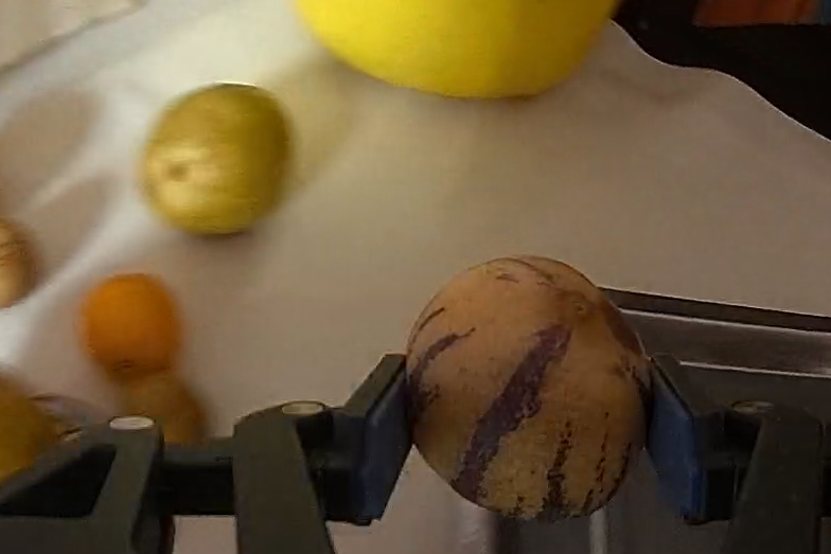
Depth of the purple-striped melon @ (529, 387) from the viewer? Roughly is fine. 12 cm
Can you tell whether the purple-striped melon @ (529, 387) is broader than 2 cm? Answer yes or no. Yes
